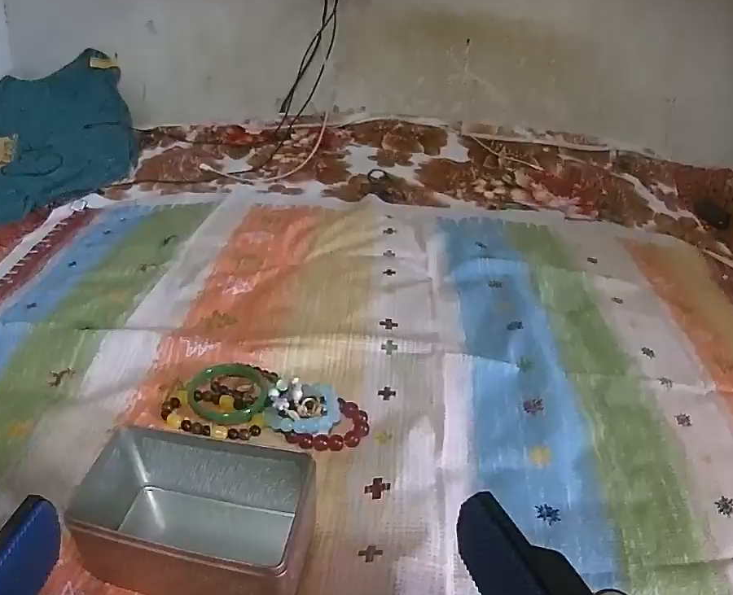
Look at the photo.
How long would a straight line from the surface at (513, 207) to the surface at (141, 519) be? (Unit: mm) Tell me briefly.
Approximately 796 mm.
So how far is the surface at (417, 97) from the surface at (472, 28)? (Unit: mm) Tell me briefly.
Close to 217 mm.
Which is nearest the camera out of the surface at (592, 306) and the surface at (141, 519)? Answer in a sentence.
The closer one is the surface at (141, 519).
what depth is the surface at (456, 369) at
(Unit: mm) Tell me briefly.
Maybe 472 mm.
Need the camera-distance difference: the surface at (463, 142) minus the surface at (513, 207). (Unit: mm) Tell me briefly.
152 mm more distance.
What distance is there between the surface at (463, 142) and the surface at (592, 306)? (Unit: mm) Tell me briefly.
Approximately 552 mm.
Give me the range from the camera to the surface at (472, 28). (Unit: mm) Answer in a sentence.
I'd say 994 mm.
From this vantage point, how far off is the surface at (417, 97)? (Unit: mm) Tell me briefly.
Close to 1095 mm.
